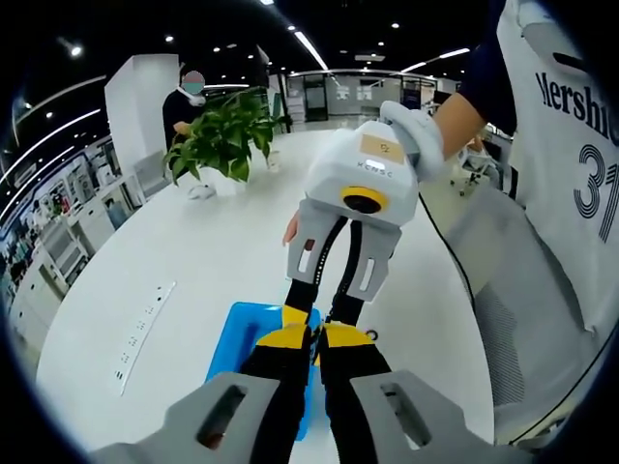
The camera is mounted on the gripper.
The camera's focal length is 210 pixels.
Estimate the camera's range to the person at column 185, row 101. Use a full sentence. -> From the viewpoint of this photo, the person at column 185, row 101 is 100.8 centimetres away.
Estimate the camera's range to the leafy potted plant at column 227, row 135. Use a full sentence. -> From the viewpoint of this photo, the leafy potted plant at column 227, row 135 is 48.4 centimetres away.
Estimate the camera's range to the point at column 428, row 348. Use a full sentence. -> From the viewpoint of this photo, the point at column 428, row 348 is 22.0 centimetres away.
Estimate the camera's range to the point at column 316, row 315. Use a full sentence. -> From the viewpoint of this photo, the point at column 316, row 315 is 24.0 centimetres away.
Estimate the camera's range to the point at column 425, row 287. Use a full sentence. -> From the viewpoint of this photo, the point at column 425, row 287 is 30.7 centimetres away.
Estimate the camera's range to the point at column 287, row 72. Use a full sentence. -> From the viewpoint of this photo, the point at column 287, row 72 is 516.4 centimetres away.
